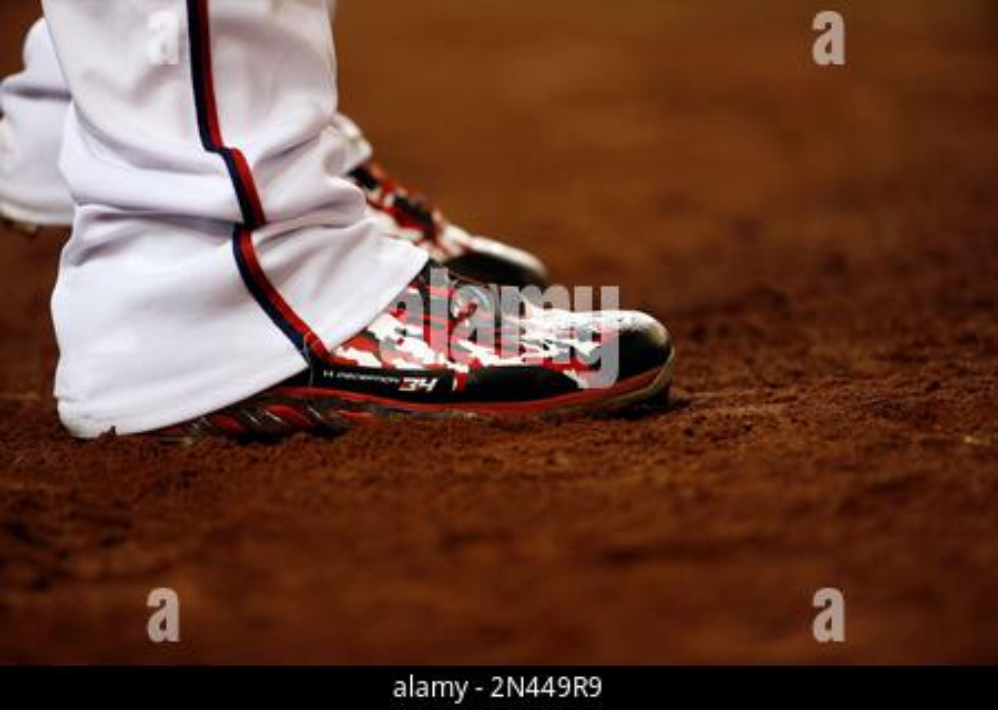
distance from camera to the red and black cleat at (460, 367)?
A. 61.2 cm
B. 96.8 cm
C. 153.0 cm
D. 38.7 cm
B. 96.8 cm

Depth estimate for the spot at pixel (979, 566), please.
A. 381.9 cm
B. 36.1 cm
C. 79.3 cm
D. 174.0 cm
C. 79.3 cm

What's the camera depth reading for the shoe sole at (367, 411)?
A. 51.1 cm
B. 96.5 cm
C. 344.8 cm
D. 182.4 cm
B. 96.5 cm

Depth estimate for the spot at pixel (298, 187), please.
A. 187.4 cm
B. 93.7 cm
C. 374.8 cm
B. 93.7 cm

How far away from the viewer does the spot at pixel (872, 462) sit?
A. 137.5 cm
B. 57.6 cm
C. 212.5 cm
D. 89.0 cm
D. 89.0 cm

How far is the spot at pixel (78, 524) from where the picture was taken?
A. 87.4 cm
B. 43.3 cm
A. 87.4 cm

